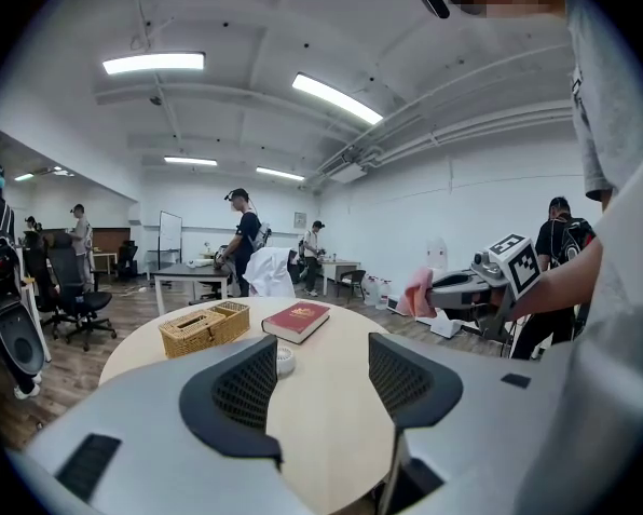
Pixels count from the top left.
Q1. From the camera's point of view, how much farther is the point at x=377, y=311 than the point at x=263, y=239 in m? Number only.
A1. 0.79

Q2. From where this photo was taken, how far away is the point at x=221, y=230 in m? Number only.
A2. 4.36

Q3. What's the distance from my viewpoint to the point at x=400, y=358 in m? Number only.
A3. 0.06

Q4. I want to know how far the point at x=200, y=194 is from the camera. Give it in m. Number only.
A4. 3.86

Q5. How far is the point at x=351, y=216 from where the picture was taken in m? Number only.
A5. 4.26

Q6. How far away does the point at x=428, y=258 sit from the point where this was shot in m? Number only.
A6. 2.37

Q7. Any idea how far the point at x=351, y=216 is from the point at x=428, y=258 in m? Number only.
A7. 2.39

